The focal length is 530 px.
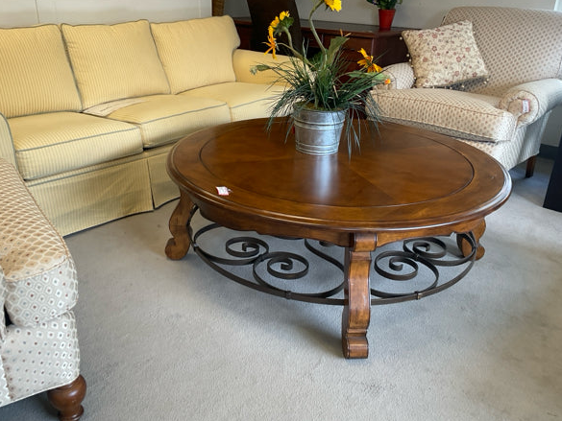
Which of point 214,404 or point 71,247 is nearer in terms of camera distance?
point 214,404

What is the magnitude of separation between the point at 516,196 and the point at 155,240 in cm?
196

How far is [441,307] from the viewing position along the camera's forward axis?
191 cm

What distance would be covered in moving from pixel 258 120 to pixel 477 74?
1527 mm

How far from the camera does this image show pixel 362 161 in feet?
6.26

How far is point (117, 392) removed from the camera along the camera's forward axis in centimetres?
148

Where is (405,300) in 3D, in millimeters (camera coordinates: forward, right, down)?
(1746, 411, 297)

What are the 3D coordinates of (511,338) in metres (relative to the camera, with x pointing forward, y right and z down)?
(1.75, 0.76, 0.42)

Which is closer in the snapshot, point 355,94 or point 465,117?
point 355,94

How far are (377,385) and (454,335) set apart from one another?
38 cm

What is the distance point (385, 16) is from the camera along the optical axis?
12.5ft

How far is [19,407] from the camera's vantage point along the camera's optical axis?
4.67ft

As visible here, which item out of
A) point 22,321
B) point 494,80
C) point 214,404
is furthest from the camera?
point 494,80

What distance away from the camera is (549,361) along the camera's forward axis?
1.66 meters

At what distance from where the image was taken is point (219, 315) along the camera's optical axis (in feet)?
5.97

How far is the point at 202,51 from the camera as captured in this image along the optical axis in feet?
10.6

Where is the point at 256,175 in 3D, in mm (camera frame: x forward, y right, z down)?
(1753, -83, -115)

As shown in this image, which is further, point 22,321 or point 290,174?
point 290,174

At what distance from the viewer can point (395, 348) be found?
169 cm

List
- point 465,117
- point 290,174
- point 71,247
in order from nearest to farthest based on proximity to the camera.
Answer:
1. point 290,174
2. point 71,247
3. point 465,117

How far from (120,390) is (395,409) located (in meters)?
0.77

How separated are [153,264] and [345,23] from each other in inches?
114

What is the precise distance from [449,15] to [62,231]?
268cm
